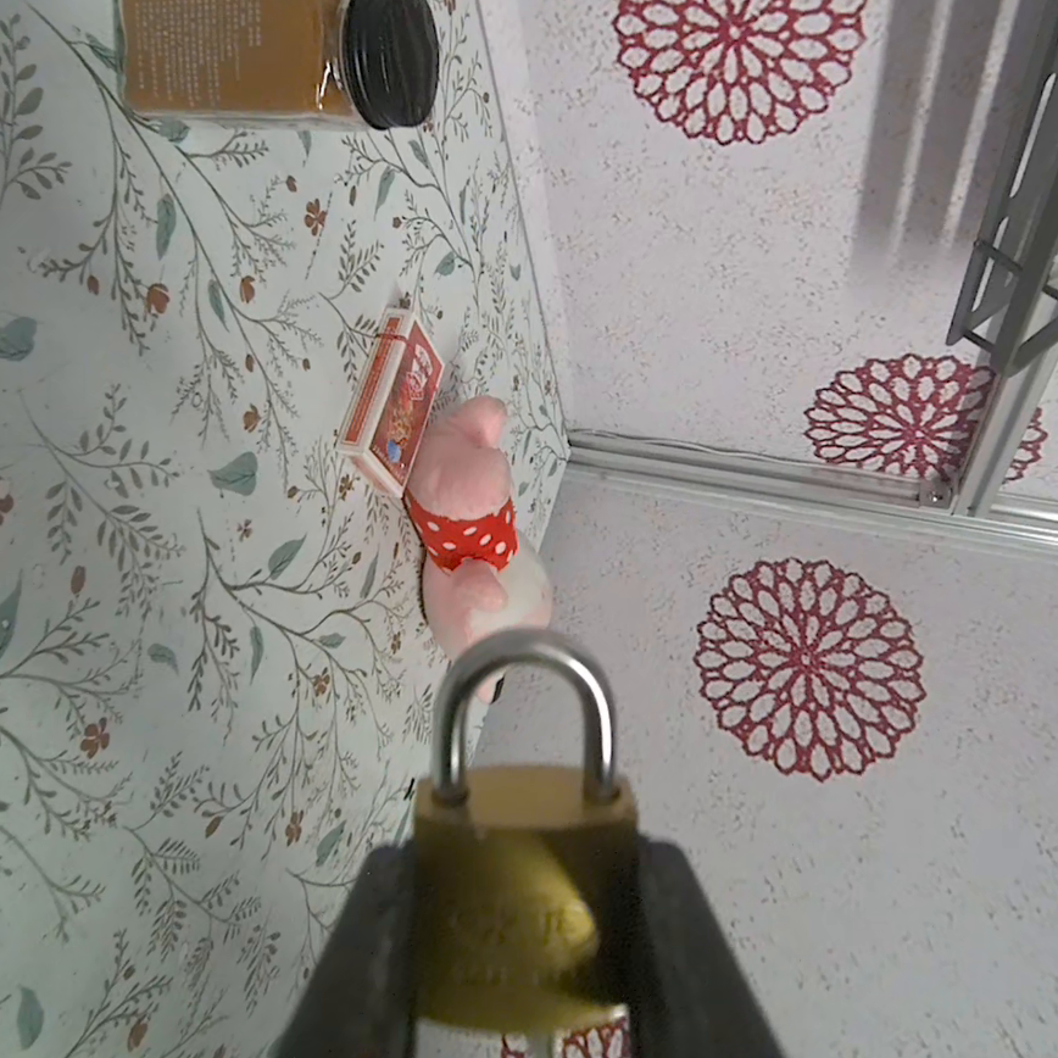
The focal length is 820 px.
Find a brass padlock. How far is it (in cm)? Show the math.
Location: (523, 833)
Opposite edges: (415, 831), (636, 831)
Size in pixels = 636 - 415 = 221 px
Actual size ~ 2.4 cm
Distance from the camera = focal length * actual size / size in pixels = 820 * 2.4 / 221 = 8.9 cm
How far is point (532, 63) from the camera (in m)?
0.636
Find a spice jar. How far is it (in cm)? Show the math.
Location: (304, 50)
Opposite edges: (123, 46), (438, 52)
Size in pixels = sqrt((438 - 123)**2 + (52 - 46)**2) = 315 px
Actual size ~ 10.8 cm
Distance from the camera = focal length * actual size / size in pixels = 820 * 10.8 / 315 = 28.1 cm
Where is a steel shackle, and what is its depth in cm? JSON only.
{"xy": [450, 786], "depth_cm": 9.0}
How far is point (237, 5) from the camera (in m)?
0.265
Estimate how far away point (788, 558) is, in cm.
84.9
